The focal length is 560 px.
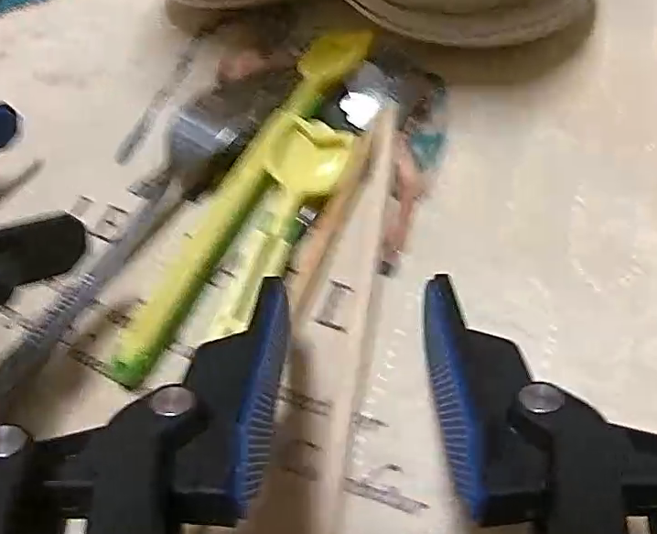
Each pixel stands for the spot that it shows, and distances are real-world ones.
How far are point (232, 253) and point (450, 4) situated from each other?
103 millimetres

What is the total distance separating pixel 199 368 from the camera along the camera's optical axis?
98mm

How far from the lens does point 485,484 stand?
0.073 metres

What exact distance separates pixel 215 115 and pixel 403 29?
0.067 metres

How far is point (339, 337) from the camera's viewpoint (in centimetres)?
14.6

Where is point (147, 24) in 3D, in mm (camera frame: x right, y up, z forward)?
(-82, 104, 224)

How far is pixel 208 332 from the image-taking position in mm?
155

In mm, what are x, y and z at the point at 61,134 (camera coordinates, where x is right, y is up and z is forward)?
(-108, 49, 203)

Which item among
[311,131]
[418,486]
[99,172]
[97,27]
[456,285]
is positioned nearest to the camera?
[418,486]

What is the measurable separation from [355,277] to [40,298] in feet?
0.339

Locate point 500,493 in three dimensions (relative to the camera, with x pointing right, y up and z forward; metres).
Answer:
(0.023, -0.032, 0.072)

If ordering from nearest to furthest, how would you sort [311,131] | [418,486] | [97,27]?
[418,486] → [311,131] → [97,27]

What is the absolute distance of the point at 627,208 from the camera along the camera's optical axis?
144mm

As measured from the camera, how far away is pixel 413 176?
0.537ft

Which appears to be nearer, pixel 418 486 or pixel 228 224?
pixel 418 486

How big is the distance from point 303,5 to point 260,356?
0.532 ft

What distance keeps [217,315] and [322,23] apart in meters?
0.121

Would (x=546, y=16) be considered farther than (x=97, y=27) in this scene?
No

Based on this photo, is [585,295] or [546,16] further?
[546,16]

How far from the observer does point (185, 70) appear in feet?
0.673

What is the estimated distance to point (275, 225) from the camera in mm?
156

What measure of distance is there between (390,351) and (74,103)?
0.164 m

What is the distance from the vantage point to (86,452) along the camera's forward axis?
0.081 m
